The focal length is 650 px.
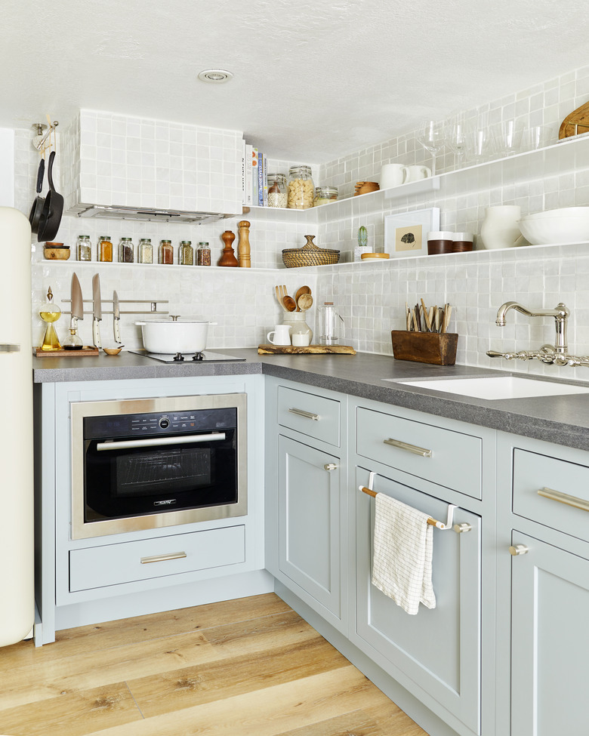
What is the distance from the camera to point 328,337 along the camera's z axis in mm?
3426

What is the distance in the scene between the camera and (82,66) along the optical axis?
230 centimetres

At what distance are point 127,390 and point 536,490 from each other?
158 cm

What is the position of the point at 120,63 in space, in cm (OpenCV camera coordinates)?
(-61, -107, 228)

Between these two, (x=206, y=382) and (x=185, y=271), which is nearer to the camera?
(x=206, y=382)

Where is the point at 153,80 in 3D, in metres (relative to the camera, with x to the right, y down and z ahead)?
(-0.53, -1.09, 2.44)

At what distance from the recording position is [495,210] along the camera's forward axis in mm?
2383

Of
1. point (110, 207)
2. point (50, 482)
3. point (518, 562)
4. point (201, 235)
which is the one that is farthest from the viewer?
point (201, 235)

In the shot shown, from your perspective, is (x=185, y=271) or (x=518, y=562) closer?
(x=518, y=562)

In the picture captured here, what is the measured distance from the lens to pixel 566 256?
2.24m

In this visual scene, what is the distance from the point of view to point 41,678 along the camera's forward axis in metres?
2.13

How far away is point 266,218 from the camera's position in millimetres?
3592

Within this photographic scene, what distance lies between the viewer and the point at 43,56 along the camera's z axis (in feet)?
7.27

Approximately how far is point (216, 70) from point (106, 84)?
1.54ft

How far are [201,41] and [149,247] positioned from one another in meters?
1.32

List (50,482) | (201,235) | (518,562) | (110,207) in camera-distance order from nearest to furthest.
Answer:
(518,562), (50,482), (110,207), (201,235)

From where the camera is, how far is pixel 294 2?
182cm

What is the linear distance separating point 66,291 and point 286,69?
5.02ft

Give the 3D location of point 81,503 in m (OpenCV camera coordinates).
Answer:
(-0.78, 0.50, 2.37)

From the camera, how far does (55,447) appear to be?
2332 mm

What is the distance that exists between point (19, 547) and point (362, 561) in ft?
3.78

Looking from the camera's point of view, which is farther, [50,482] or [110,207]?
[110,207]

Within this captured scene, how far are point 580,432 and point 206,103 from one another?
2102 millimetres
